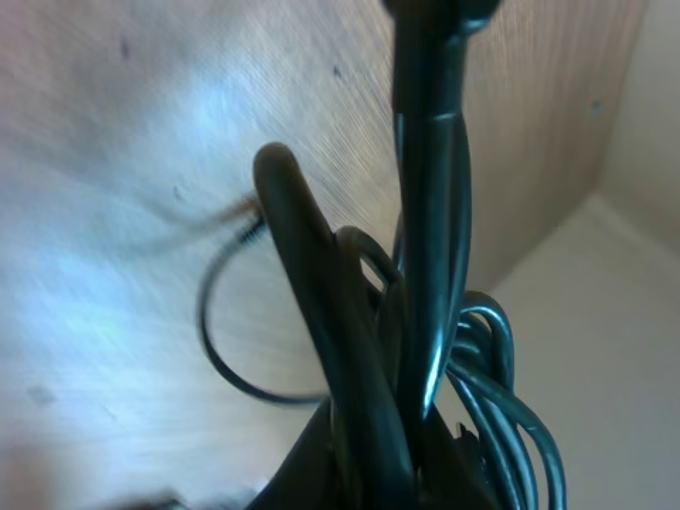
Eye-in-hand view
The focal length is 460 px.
What depth does the camera see the point at column 99, row 343 at? Write numbers in words.

twenty-nine centimetres

So how far away from us is the point at column 636, row 363 in this picture? Write numbers in words.

seventy-two centimetres

Range to the point at column 235, row 63? Write numbers in words.

twenty-one centimetres

